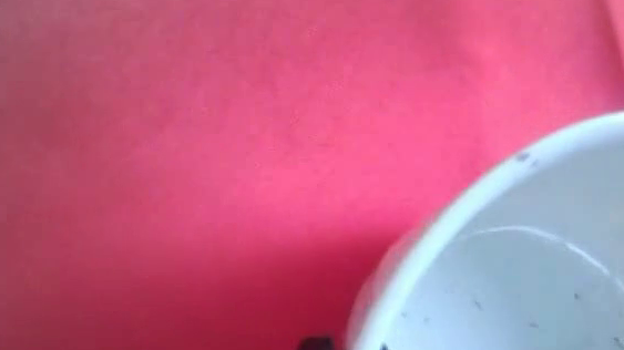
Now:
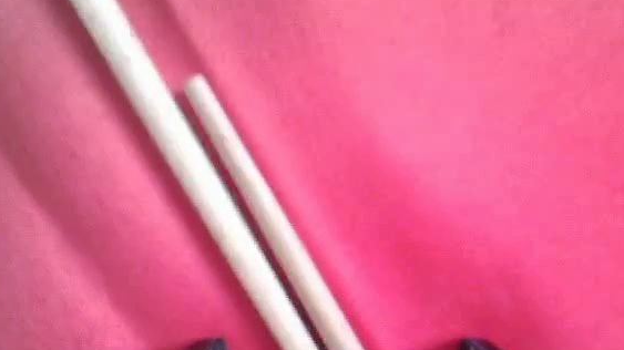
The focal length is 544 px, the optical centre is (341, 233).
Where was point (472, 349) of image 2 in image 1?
on the gripper
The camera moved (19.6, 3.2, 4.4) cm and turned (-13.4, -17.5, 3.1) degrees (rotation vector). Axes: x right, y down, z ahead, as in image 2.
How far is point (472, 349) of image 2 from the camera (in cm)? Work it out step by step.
Same point in image 1: it moves with the camera, so can't triangulate
Depth ≈ 11.0 cm
